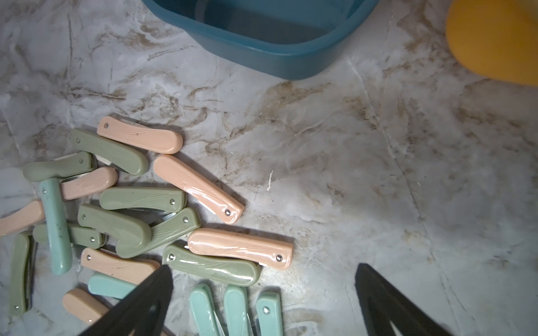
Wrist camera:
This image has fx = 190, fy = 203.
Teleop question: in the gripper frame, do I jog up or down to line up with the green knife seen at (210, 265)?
Down

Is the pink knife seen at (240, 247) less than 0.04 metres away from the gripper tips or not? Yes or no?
No

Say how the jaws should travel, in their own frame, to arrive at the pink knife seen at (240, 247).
0.023 metres to the left; 0.047 metres down; 0.058 metres forward

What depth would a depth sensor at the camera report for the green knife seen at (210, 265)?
~0.174 metres

